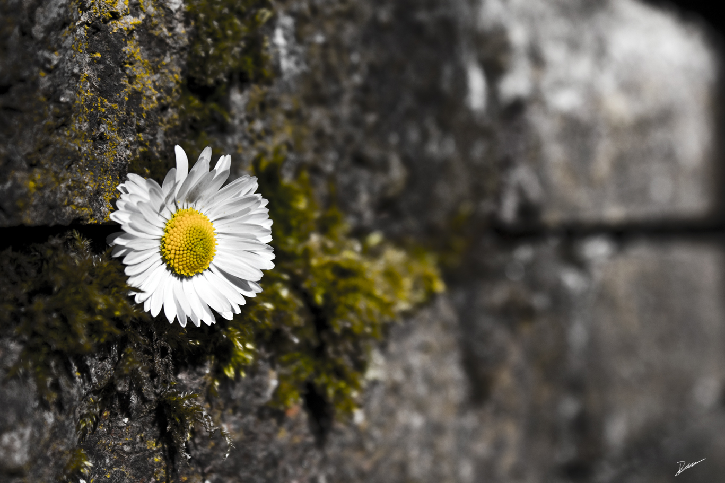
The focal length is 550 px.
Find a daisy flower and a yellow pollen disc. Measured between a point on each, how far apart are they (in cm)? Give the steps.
Daisy flower: at (193, 240), depth ~ 6.5 cm
Yellow pollen disc: at (189, 242), depth ~ 6.5 cm
Gap in the image plane ~ 0.1 cm
Depth gap = 6.5 - 6.5 = 0.0 cm
Total distance = sqrt(gap in the image plane**2 + depth gap**2) = sqrt(0.1**2 + 0.0**2) = 0.1 cm
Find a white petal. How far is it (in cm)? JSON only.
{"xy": [244, 244], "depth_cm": 6.8}
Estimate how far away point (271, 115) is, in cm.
8.3
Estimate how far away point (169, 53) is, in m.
0.07
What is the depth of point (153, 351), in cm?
6.9
